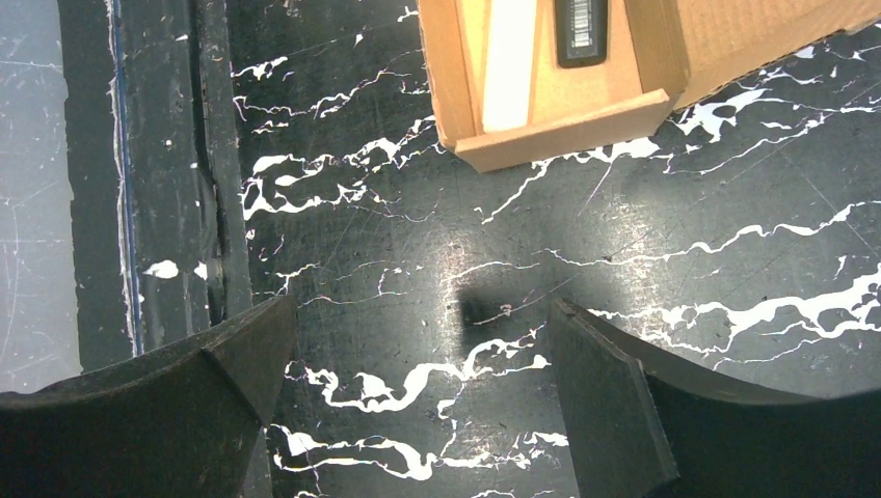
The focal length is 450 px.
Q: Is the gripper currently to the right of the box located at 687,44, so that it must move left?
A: no
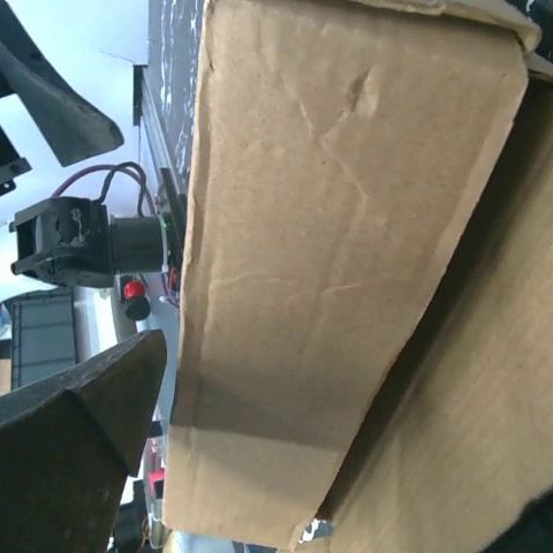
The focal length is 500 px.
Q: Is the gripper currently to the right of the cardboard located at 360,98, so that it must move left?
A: no
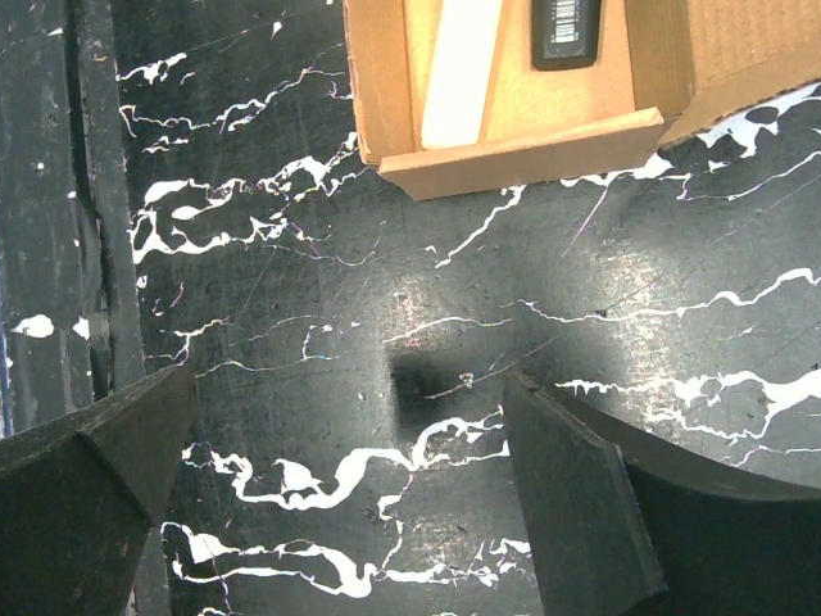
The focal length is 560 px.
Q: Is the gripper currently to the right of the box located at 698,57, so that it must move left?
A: no
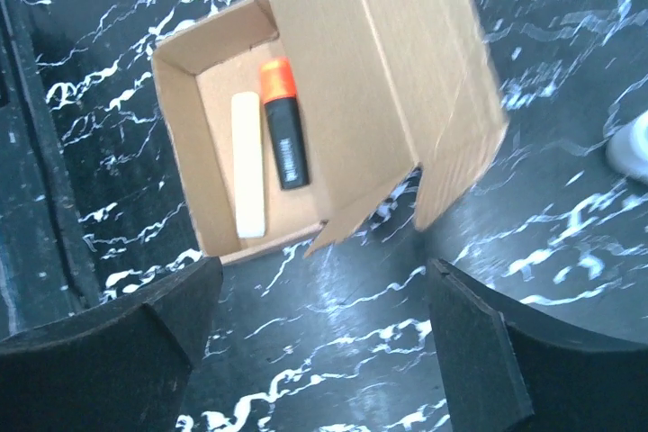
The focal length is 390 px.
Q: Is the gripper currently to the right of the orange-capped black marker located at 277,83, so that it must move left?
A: yes
